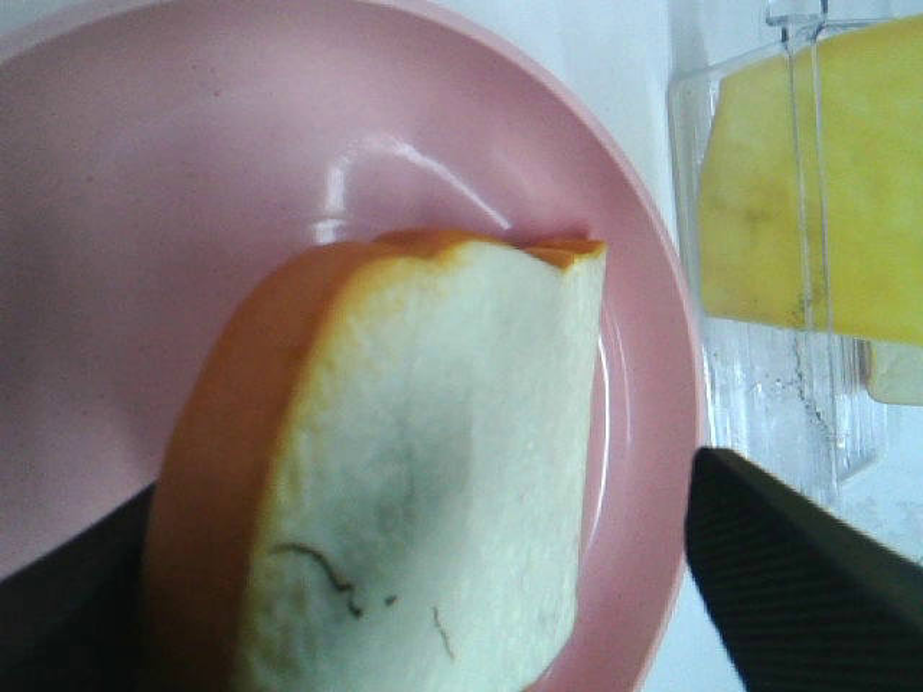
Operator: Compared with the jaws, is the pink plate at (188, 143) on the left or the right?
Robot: Left
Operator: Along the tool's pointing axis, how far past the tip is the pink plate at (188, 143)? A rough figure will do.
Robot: Approx. 4 centimetres
